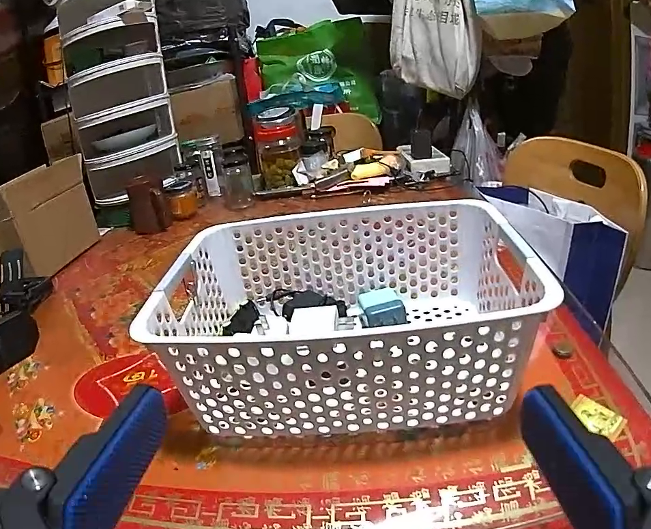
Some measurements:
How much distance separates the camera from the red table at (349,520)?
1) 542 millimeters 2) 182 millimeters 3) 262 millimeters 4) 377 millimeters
3) 262 millimeters
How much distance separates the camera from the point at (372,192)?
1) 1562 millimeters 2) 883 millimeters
2) 883 millimeters
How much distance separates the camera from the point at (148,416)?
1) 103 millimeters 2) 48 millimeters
1) 103 millimeters
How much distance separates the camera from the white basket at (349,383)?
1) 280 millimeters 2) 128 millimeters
1) 280 millimeters
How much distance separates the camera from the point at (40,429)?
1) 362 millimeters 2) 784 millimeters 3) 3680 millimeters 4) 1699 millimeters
1) 362 millimeters
